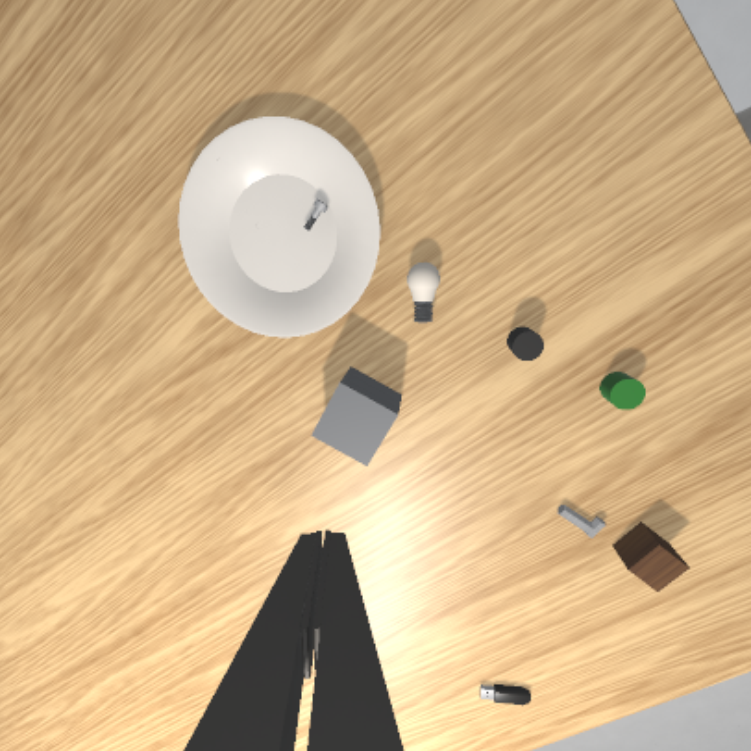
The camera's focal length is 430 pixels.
1. For the next grasp on the cap at pixel x=622, y=391, shift left or shift right? Answer in JSON.
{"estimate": "right"}
2. Which side of the fingers is the plate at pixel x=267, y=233 on, and how far over? Use centimetres. Answer in JSON. Count right as positive.
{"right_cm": -5.4}
3. For a straight-on approach to the bolt, what lateral and vertical repositioning does the gripper need first? Use centimetres. Answer in JSON. Positive means right and down.
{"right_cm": -1.8, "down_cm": -11.8}
4. In this camera frame, is the cube at pixel x=650, y=557 above or below where the gripper is pointing, i.e. should it move up or down? Answer in JSON.
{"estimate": "down"}
5. In the wrist-mounted camera's frame, is an up or a down shift needed to point at the bulb? Answer in JSON.
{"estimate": "up"}
6. How far am I from the cap at pixel x=526, y=343, measured at the fingertips? Use centimetres. Answer in JSON.
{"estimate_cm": 21.7}
